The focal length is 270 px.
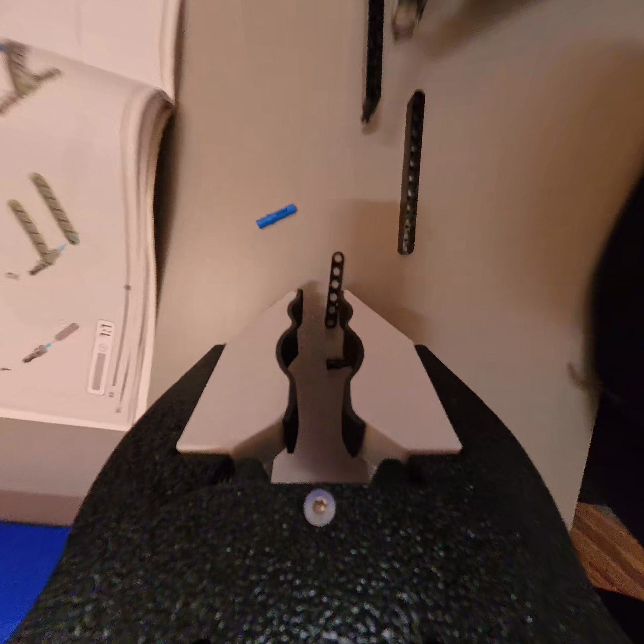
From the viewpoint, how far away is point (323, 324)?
0.174 m

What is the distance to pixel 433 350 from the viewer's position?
0.186m

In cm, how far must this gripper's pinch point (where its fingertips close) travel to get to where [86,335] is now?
13.9

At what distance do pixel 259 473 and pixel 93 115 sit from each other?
15.8 centimetres

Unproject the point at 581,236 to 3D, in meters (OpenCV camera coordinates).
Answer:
(0.176, -0.058, 0.184)

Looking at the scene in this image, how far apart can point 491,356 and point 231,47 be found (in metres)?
0.243

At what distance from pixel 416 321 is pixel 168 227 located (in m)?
0.162

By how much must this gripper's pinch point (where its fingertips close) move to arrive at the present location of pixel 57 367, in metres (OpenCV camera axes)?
(-0.155, 0.041, 0.005)

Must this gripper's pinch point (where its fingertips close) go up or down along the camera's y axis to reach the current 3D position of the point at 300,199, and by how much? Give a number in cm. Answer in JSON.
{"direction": "up", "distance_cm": 5.8}

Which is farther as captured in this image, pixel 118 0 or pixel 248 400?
pixel 118 0

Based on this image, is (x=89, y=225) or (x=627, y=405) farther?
(x=627, y=405)

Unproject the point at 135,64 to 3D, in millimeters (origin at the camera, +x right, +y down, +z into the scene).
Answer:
(-92, -127, 134)

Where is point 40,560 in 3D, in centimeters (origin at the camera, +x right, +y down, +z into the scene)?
(-16.3, 13.8, 15.6)

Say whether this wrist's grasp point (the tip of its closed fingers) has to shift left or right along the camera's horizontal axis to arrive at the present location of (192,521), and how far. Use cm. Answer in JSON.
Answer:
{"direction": "left", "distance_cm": 2.3}

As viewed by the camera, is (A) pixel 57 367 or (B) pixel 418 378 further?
(A) pixel 57 367

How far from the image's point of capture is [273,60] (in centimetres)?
14.5

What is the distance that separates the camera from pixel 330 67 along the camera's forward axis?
0.148 meters

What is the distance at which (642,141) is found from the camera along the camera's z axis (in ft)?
0.579

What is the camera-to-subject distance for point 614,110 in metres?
0.171

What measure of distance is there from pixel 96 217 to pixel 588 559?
970 mm

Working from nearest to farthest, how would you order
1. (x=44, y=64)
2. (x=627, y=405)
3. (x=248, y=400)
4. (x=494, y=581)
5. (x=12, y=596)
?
(x=494, y=581), (x=248, y=400), (x=44, y=64), (x=12, y=596), (x=627, y=405)

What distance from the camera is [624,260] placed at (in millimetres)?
174

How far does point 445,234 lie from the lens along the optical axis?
17.3 centimetres

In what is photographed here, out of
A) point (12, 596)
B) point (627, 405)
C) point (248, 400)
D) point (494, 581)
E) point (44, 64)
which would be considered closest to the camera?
point (494, 581)

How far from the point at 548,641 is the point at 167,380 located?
183 millimetres

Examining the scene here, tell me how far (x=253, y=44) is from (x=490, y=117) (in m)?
0.141

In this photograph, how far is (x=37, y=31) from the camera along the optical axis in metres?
0.126
